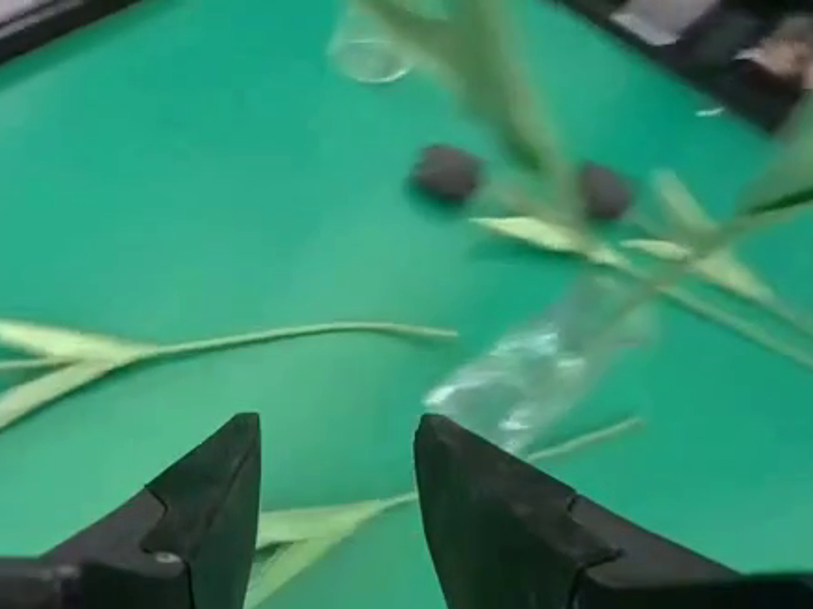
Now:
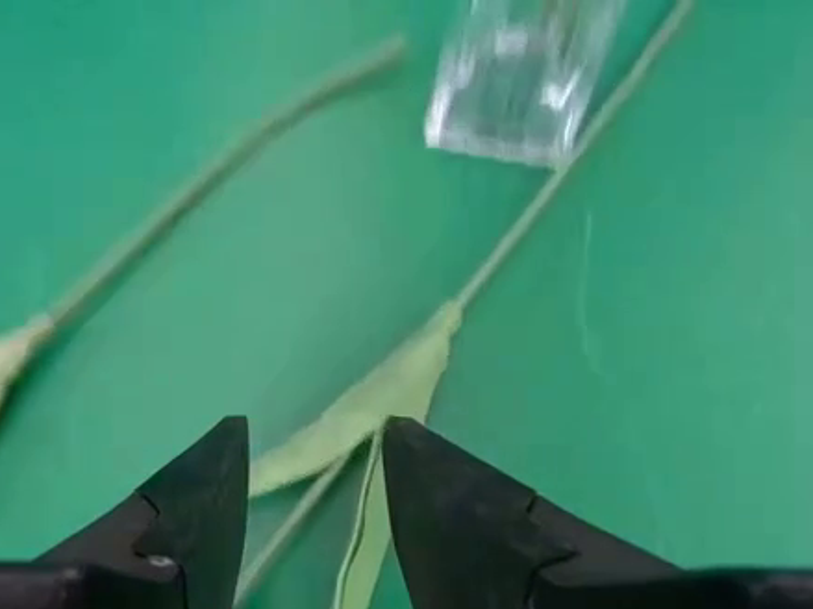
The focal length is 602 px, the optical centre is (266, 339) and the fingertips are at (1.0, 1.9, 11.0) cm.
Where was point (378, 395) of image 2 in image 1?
[301, 523]
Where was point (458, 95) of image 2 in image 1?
[458, 391]
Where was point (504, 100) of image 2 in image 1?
[483, 411]
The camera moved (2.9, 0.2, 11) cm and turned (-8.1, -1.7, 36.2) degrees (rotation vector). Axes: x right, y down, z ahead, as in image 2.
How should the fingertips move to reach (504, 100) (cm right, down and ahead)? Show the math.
Same point in image 1: (483, 411)
Lens distortion: small
Without the rotation = (483, 411) rotated by (8.1, 1.7, -36.2) degrees = (479, 181)
Shift in y = 181 - 100 = 81 px
Pixels from centre = 181 - 339 = -158 px
Depth = (focal length × move down - pixels from centre × move ahead) / shift = (602 × 0.2 - (-158) × 11) / 81 = (120.4 - (-1738)) / 81 = 1858.4 / 81 = 22.9 cm
Right of the camera = (x - centre x) × depth / focal length = (504 - 266) × 22.9 / 602 = 9.1 cm
Down from the camera = (y - centre y) × depth / focal length = (100 - 339) × 22.9 / 602 = -9.1 cm
Offset = (right, down, depth) - fingertips = (9.1, -9.1, 22.9) - (1.0, 1.9, 11.0) = (8.1, -11.0, 11.9) cm
Between the fingers? no
